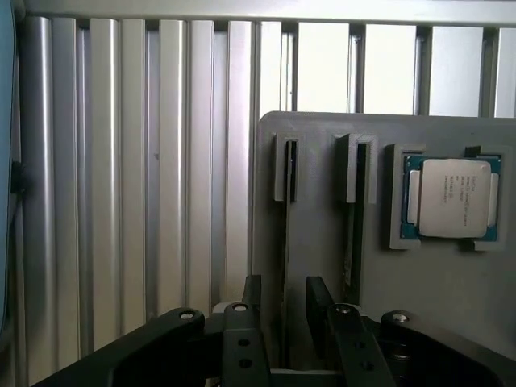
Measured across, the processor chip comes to 0.038 m.
